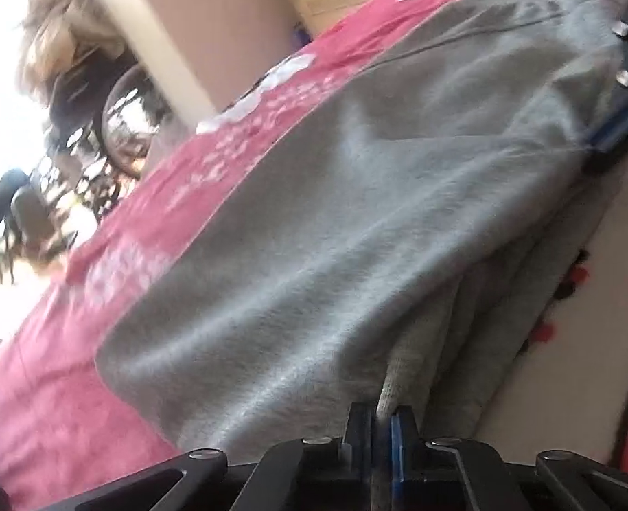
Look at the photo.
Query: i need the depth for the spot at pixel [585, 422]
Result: It's 0.159 m away.
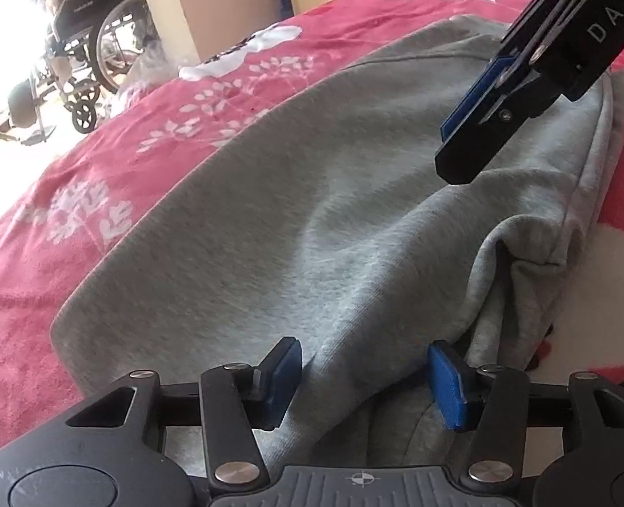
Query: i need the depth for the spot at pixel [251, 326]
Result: It's 0.210 m away.
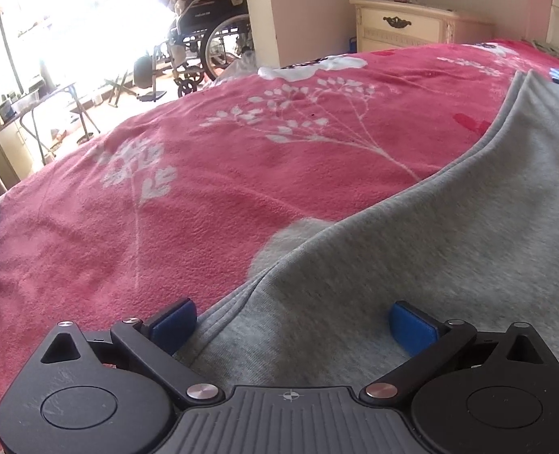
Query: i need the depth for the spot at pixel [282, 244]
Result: It's 0.180 m away.
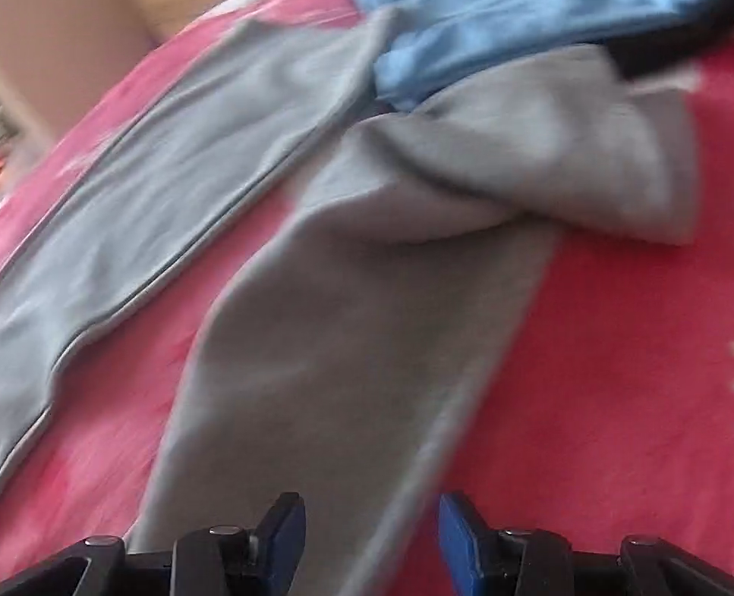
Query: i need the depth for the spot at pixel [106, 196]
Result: It's 0.437 m away.
